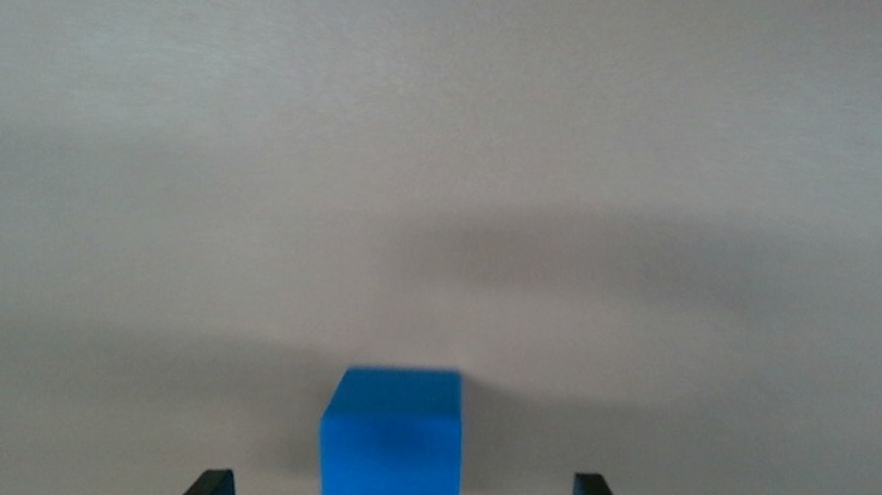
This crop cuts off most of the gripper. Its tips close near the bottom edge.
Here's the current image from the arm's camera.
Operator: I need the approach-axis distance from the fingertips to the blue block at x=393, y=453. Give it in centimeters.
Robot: 4.2 cm
